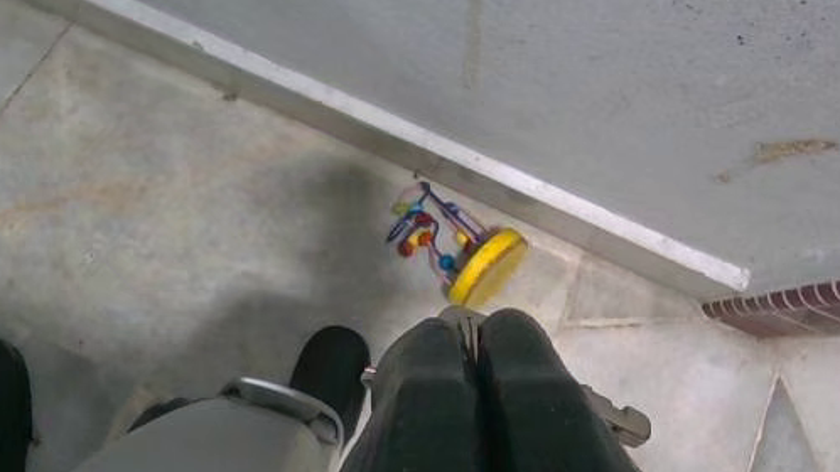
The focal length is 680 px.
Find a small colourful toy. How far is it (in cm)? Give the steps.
Position in the image: (454, 240)
Edges: (394, 217), (507, 280)
Apparent size = sqrt((507 - 394)**2 + (280 - 217)**2) = 129 px
Actual size ~ 12.4 cm
Distance = focal length * actual size / apparent size = 680 * 12.4 / 129 = 65.4 cm
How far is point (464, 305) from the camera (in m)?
0.599
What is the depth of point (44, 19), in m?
0.676
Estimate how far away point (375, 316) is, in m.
0.652
